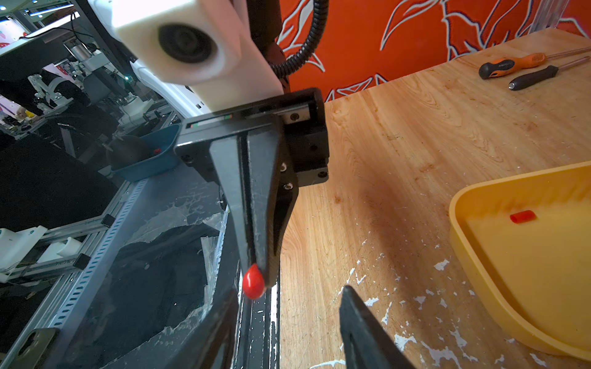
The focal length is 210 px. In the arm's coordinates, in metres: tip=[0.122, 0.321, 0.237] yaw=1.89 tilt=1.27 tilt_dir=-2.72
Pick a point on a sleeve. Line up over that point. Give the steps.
Sleeve: at (253, 285)
Spot straight below the gripper: (343, 363)
Gap right in the image ≈ -0.016 m
Gap up in the image ≈ 0.004 m
Image right, in the arm's axes = (cos(yaw), sin(yaw)) = (cos(1.89), sin(1.89)) = (-0.314, 0.949)
Image up, in the arm's axes = (-sin(yaw), cos(yaw)) = (-0.949, -0.314)
Move = gap right * image right + gap up * image up = -0.016 * (-0.314, 0.949) + 0.004 * (-0.949, -0.314) = (0.001, -0.016) m
Goal = tip + move = (0.122, 0.321) + (0.001, -0.016) = (0.123, 0.305) m
Length of the move = sqrt(0.001^2 + (-0.016)^2) = 0.016 m
Lined up before moving (within 0.02 m)? 0.016 < 0.02, so yes
